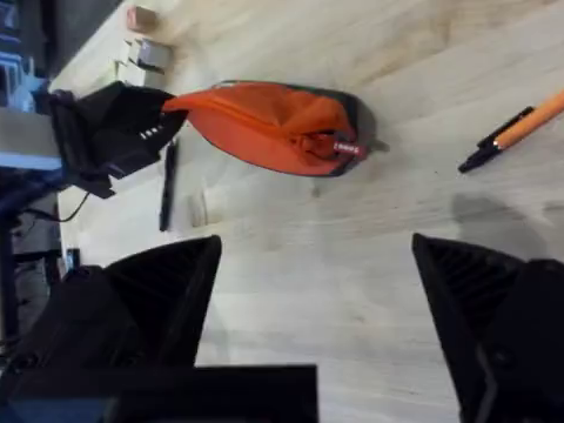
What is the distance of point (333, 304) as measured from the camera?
423mm

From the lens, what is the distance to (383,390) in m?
0.384

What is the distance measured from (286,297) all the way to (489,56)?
0.306 metres

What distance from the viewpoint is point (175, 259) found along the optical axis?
16.3 centimetres

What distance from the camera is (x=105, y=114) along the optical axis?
17.79 inches

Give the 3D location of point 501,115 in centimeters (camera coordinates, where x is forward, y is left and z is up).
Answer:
(29.9, -15.8, 6.9)

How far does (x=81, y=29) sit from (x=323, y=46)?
345.2cm

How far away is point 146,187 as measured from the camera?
0.703 meters

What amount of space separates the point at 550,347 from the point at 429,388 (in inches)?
10.90

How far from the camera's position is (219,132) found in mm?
437

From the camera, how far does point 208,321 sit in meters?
0.586

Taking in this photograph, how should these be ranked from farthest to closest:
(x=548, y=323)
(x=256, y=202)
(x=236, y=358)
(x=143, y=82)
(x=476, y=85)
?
(x=143, y=82) → (x=236, y=358) → (x=256, y=202) → (x=476, y=85) → (x=548, y=323)

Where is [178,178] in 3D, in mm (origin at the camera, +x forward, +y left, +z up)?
(629, 148, 48)

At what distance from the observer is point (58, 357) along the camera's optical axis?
113 mm

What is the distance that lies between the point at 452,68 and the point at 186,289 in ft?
0.906

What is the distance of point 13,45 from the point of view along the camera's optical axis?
12.943ft

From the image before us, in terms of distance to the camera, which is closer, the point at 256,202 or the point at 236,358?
the point at 256,202

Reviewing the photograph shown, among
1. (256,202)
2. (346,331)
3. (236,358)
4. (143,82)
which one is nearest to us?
(346,331)

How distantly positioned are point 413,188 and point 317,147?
8.7 cm

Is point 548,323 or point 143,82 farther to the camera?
point 143,82

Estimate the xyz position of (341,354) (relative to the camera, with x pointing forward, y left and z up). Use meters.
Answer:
(0.418, -0.058, -0.139)

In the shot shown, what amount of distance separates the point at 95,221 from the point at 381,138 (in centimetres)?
66.5

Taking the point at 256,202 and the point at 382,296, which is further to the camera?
the point at 256,202
